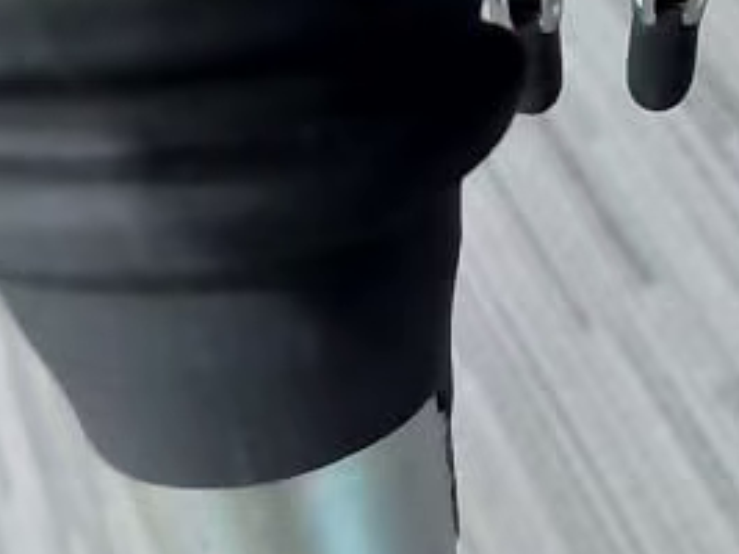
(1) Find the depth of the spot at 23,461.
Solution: Approx. 53.1 inches.
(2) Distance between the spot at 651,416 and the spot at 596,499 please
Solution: Approx. 3.8 inches.
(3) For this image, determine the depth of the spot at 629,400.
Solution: Approx. 28.2 inches.
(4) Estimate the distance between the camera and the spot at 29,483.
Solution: Approx. 52.8 inches.
